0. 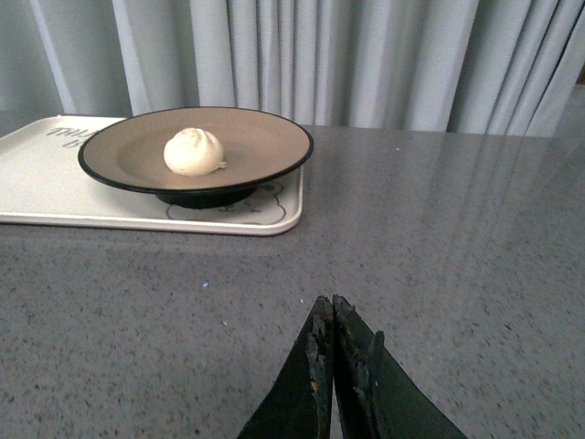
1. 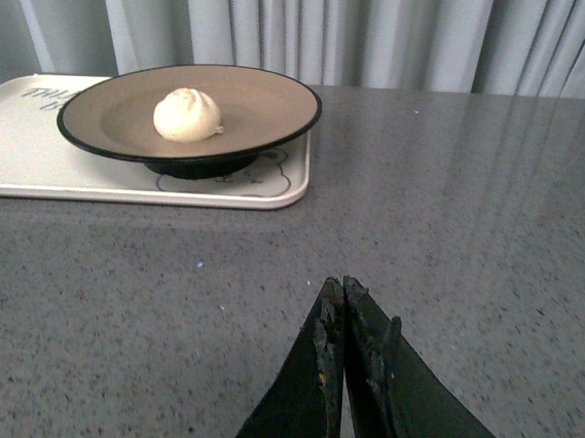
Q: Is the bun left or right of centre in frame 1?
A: left
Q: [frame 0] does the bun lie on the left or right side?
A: left
